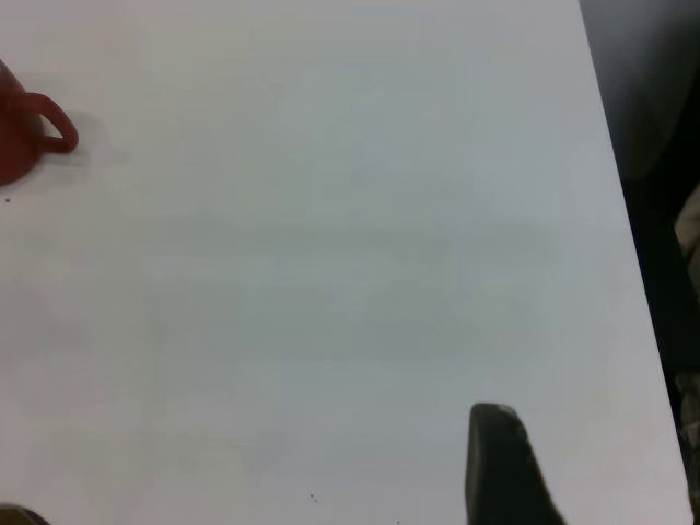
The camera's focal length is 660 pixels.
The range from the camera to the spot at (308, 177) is 22.7 inches.
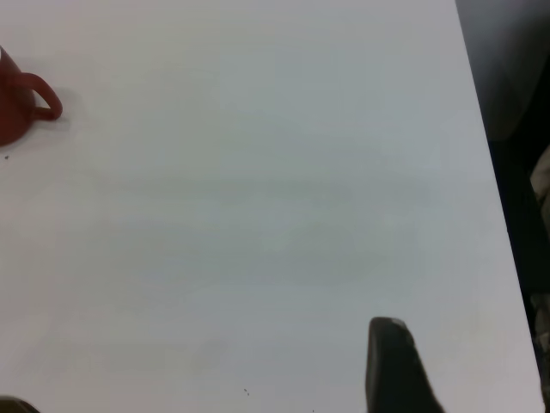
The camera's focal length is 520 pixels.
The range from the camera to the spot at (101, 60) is 24.9 inches.
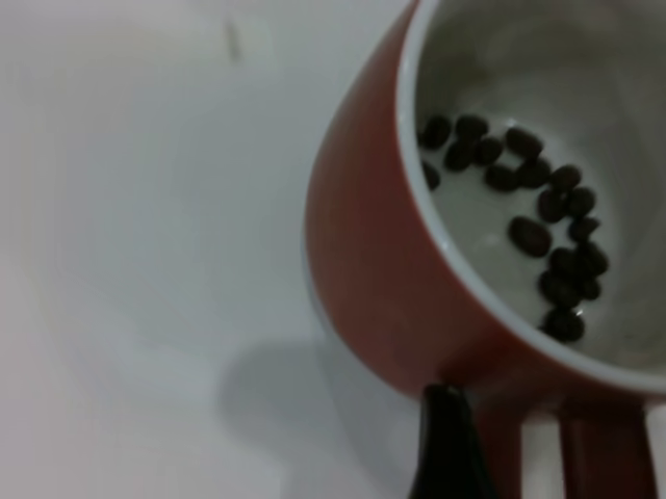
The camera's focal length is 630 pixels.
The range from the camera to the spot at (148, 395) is 6.7 inches.
